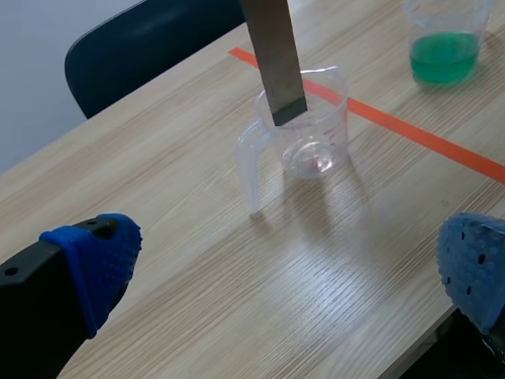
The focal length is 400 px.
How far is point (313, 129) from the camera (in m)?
0.37
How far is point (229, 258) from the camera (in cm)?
39.6
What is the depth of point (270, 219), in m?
0.41
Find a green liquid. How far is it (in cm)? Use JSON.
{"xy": [443, 58], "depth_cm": 45.0}
